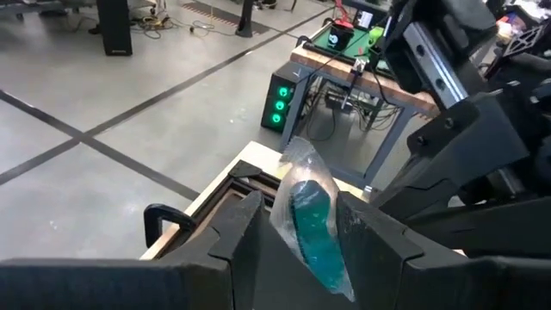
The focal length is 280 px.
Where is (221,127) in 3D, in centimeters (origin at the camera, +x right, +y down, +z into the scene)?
(-45.3, -24.0, 227.7)

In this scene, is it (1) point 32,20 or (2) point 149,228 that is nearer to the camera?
(2) point 149,228

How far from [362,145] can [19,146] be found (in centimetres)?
237.8

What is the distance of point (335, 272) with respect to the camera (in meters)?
0.10

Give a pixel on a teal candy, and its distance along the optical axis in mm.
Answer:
(312, 225), 103 mm

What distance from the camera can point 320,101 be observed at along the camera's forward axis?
2642 millimetres

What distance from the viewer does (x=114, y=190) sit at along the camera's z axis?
159.0 cm

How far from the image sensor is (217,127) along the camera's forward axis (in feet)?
7.47

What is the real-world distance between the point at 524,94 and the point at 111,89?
2.76 meters

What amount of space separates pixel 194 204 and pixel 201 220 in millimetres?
52

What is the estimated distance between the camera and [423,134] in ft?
0.46

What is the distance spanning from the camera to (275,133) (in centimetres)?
236.6

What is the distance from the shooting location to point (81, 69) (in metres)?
2.49

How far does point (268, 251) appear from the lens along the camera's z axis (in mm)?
521

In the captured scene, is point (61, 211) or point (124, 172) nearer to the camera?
point (61, 211)

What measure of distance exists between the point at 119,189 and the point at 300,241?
1772 millimetres

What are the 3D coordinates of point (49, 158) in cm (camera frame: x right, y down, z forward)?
(-137.9, 0.4, 166.7)

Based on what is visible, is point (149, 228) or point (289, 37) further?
point (289, 37)
